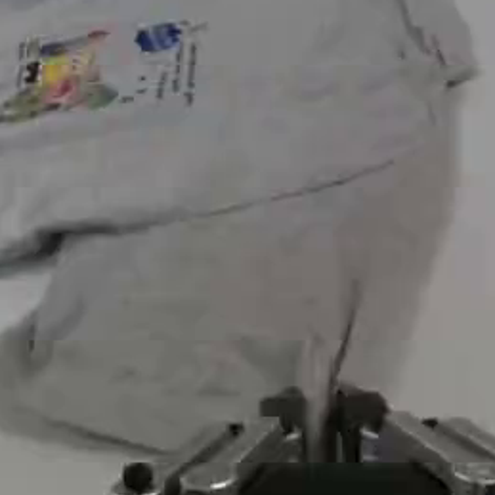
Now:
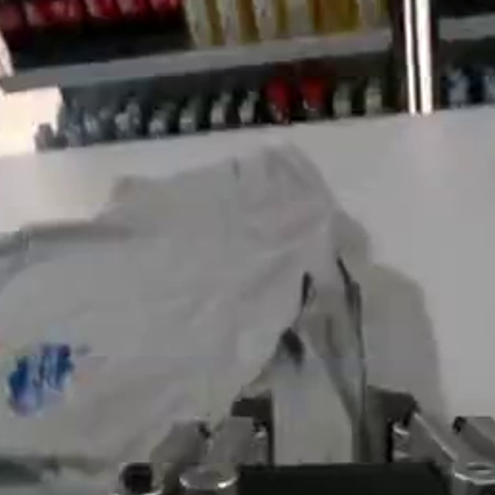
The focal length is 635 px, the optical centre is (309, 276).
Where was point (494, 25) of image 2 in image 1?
out of view
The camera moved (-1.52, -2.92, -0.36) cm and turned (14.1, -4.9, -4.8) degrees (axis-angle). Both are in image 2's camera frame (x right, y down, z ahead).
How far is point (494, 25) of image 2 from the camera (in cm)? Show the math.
In image 1: out of view, so can't triangulate
Depth ≈ 127.1 cm
